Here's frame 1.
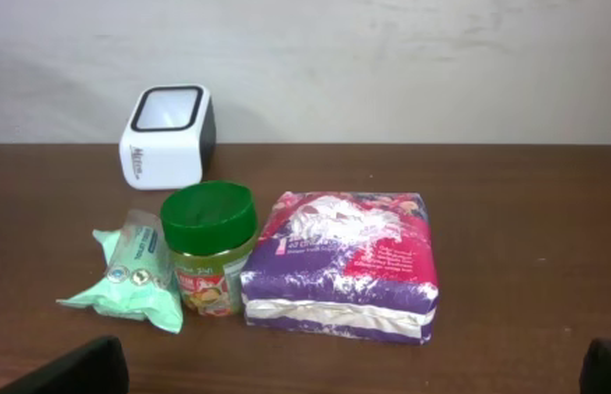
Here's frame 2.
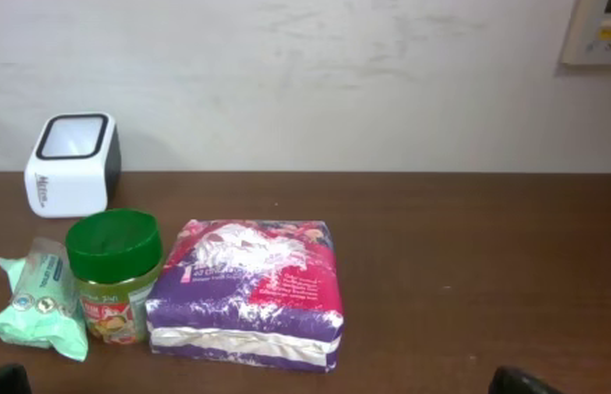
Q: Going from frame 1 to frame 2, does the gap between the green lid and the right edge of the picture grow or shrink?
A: grow
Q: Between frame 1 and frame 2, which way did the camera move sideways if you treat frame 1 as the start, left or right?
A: right
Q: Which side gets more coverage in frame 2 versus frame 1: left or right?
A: right
